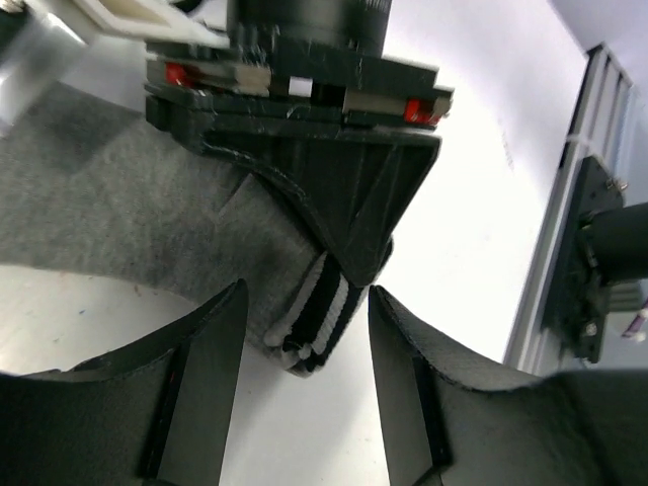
> How far does the hand need to go straight ahead to be even with the tightly grey sock? Use m. Round it.
0.04 metres
> Quick one: lateral offset from the jaws to the tightly grey sock? Use m. Round it.
0.09 metres to the left
